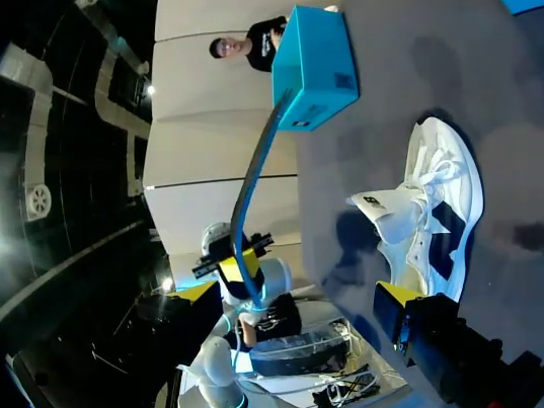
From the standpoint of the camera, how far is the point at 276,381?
7.173 ft

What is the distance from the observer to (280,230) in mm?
2048

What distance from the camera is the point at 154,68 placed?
1480 millimetres

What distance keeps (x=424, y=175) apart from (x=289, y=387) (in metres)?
3.08

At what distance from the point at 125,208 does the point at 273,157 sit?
17.514ft

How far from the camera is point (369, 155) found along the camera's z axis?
43.1 centimetres

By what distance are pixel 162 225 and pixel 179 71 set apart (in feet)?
4.66

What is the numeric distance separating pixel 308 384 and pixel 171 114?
349.5cm

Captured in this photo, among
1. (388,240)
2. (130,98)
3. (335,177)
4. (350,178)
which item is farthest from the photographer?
(130,98)

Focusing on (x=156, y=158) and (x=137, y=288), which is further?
(x=137, y=288)

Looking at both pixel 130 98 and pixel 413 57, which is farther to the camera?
pixel 130 98

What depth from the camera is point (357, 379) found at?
64.29 inches

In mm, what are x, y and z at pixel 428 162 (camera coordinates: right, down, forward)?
(180, -50, 197)

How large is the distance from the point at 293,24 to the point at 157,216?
1.79 metres

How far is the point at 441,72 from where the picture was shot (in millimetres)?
194

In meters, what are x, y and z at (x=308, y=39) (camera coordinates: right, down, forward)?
(0.073, -0.396, 0.396)

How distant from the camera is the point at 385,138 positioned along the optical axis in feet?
1.20

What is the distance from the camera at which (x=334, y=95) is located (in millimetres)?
432

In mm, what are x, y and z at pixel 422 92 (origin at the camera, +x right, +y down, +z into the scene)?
(235, -184, 244)

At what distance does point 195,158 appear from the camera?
168.1 centimetres

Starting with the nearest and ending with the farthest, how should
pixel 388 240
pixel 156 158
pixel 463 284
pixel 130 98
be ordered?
1. pixel 388 240
2. pixel 463 284
3. pixel 156 158
4. pixel 130 98

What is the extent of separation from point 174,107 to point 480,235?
2150 millimetres

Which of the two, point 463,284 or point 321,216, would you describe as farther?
point 321,216
